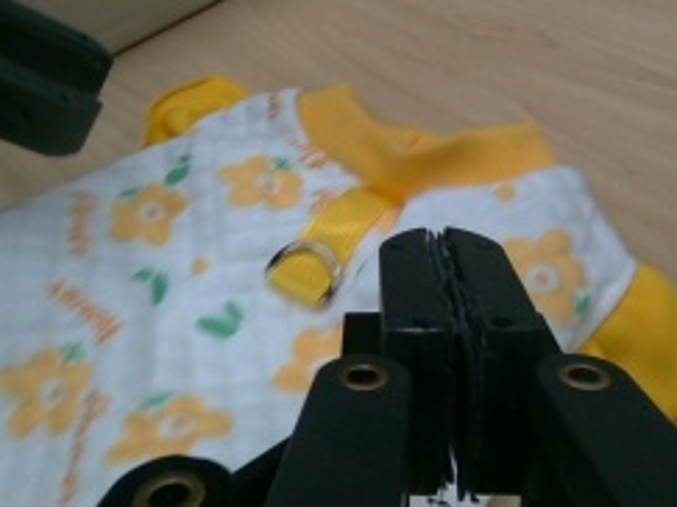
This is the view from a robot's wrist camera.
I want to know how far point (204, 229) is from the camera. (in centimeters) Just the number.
21.9
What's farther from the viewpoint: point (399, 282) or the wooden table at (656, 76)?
wooden table at (656, 76)
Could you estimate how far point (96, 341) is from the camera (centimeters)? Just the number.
19.7
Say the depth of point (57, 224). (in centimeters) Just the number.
22.6
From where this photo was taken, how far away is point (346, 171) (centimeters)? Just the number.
22.3
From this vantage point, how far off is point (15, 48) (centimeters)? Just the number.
21.2
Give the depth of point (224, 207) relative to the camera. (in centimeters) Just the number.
22.4
